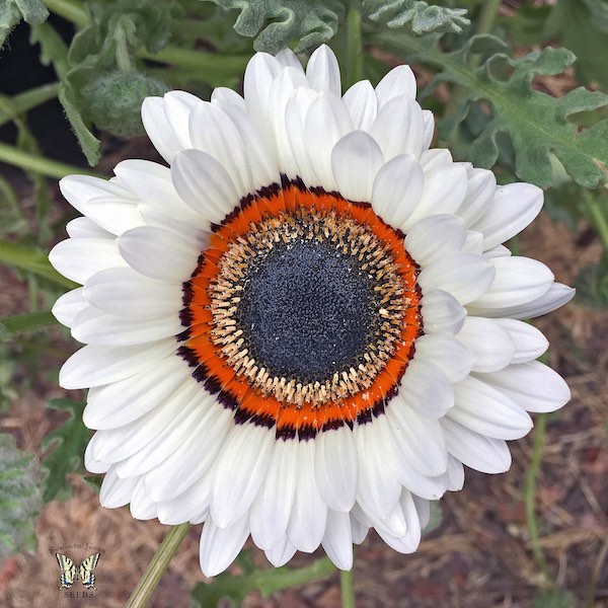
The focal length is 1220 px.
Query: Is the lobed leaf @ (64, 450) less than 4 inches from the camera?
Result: no
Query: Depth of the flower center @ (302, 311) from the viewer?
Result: Somewhere near 7.4 inches.
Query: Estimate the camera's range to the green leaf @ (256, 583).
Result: I'd estimate 9.3 inches.
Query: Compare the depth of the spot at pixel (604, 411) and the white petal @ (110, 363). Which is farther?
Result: It would be the spot at pixel (604, 411).
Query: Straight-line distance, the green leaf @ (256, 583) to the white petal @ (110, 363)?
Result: It's about 3.0 inches.
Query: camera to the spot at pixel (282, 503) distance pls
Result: Roughly 7.2 inches.
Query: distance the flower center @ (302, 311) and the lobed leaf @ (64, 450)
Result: Somewhere around 2.0 inches.
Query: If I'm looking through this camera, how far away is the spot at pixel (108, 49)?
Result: I'd estimate 7.9 inches.
